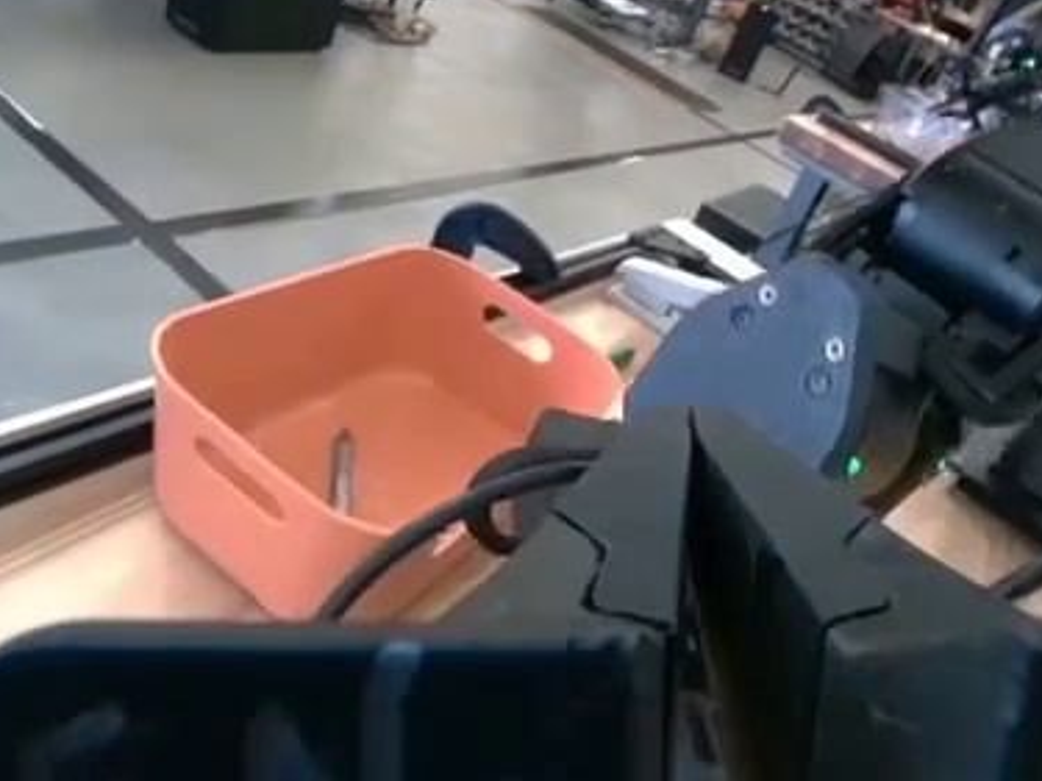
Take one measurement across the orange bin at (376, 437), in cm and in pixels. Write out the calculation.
Real size ≈ 20.7 cm
Edge pixels: (168, 518), (502, 284)
Apparent size = sqrt((502 - 168)^2 + (518 - 284)^2) = 408 px
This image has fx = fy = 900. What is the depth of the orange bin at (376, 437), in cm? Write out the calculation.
Depth = focal length * real size / apparent size = 900 * 20.7 / 408 = 45.7 cm
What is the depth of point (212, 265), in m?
2.12
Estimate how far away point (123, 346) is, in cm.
176.7
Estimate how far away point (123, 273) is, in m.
1.96
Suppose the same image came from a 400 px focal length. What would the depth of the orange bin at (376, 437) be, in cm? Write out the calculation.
Depth = focal length * real size / apparent size = 400 * 20.7 / 408 = 20.3 cm
